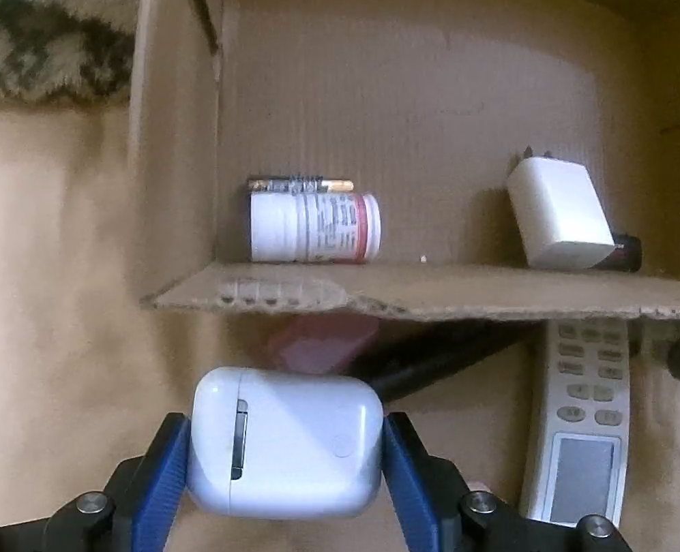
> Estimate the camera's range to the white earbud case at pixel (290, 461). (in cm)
~10.0 cm
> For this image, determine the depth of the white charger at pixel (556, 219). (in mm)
~155 mm
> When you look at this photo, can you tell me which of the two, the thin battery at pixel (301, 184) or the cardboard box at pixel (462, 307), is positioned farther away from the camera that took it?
the thin battery
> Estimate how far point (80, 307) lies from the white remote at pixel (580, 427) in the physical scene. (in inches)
~8.2 in
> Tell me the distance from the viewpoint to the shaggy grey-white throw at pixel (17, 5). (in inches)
~4.5 in
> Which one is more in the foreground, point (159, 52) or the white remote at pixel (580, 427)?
point (159, 52)
